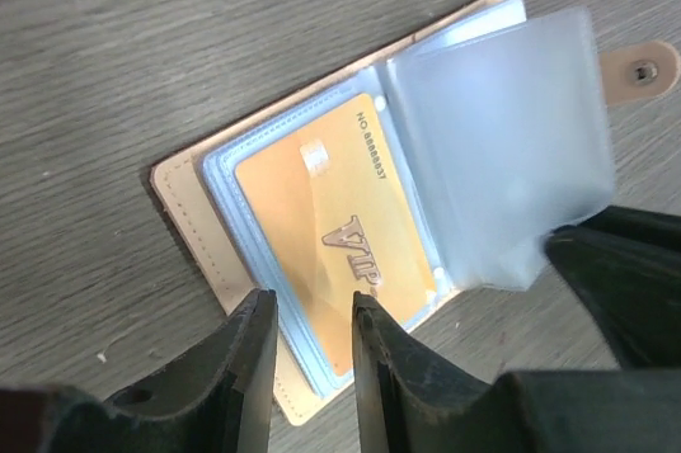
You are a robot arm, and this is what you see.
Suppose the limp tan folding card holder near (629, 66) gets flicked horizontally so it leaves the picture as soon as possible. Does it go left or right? right
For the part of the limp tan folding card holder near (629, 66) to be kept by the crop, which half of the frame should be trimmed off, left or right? left
